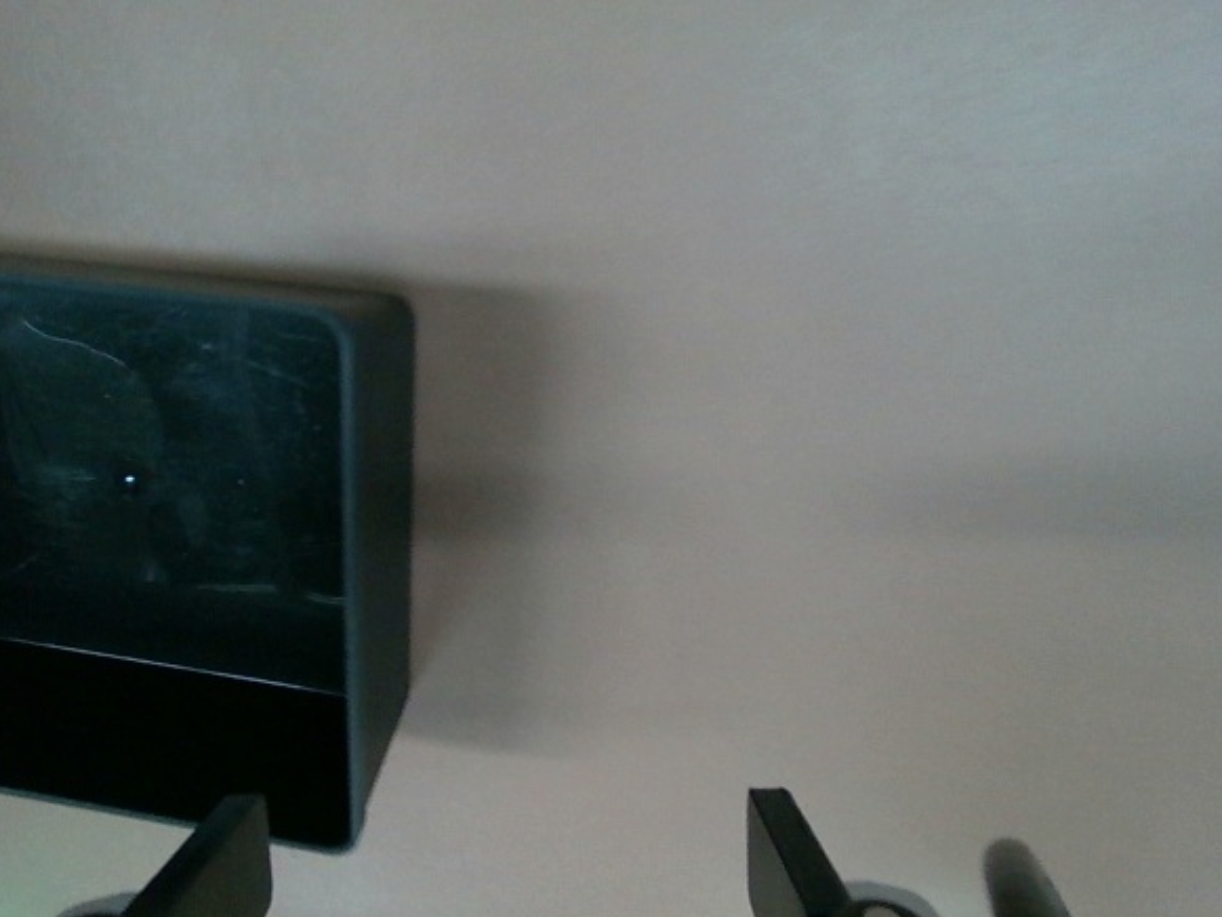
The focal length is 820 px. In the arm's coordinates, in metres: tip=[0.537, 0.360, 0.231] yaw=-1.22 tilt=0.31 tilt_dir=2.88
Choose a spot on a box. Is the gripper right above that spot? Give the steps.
Box: pixel (148, 472)
Spot straight below the gripper: (622, 458)
Gap right in the picture: about -0.236 m
Gap up in the picture: about -0.011 m
Picture right, in the arm's axes = (cos(yaw), sin(yaw)) = (cos(-1.22), sin(-1.22)) = (0.344, -0.939)
Picture up, in the arm's axes = (-sin(yaw), cos(yaw)) = (0.939, 0.344)
Move = gap right * picture right + gap up * picture up = -0.236 * (0.344, -0.939) + (-0.011) * (0.939, 0.344) = (-0.092, 0.218) m
Goal = tip + move = (0.537, 0.360) + (-0.092, 0.218) = (0.445, 0.578) m
Length of the move = sqrt((-0.092)^2 + 0.218^2) = 0.237 m
Lined up (within 0.02 m)? 0.237 >= 0.02, so no
